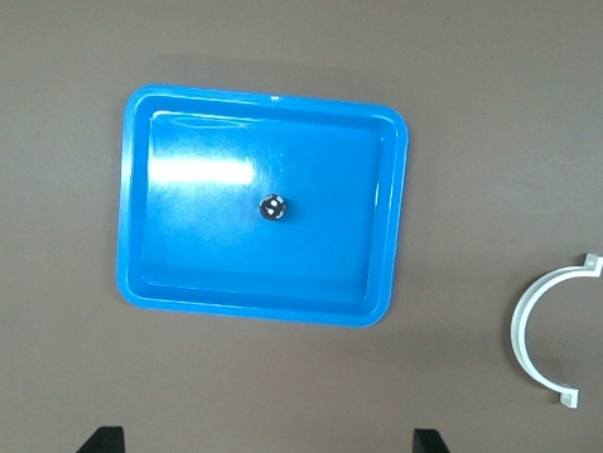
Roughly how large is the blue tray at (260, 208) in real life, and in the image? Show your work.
Physical size ≈ 33.4 cm
Edges: (122, 193), (398, 218)
Apparent size = √((398 − 122)² + (218 − 193)²) = 277 px
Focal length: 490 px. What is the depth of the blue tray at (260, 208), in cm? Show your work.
Depth = focal length × physical size ÷ apparent size = 490 × 33.4 ÷ 277 = 59.1 cm
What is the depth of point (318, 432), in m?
0.648
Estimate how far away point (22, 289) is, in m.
0.619
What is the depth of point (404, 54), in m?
0.590
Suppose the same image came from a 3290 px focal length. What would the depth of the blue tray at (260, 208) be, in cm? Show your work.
Depth = focal length × physical size ÷ apparent size = 3290 × 33.4 ÷ 277 = 396.7 cm
